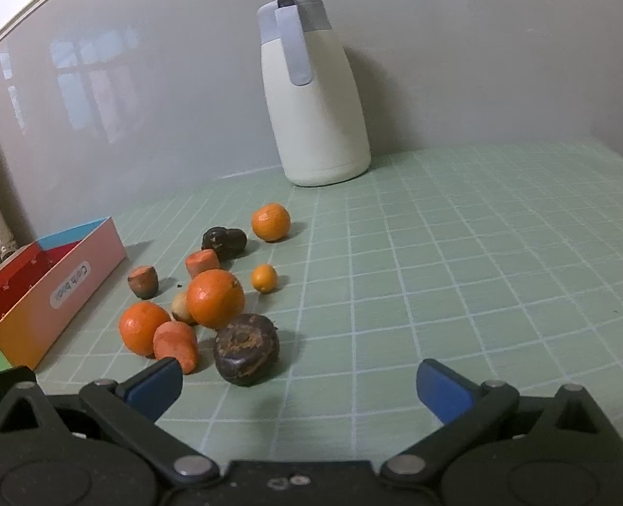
Please report the distance between the lens and the surface at <240, 440>. Reply in plain English.
Answer: The depth is 0.158 m.
Looking at this photo, would you say the surface at <281, 289> is nearer to the camera than the surface at <10, 255>?
Answer: yes
How far is the surface at <12, 340> from where the picture was taken? Reply in plain English.
Answer: The depth is 0.227 m.
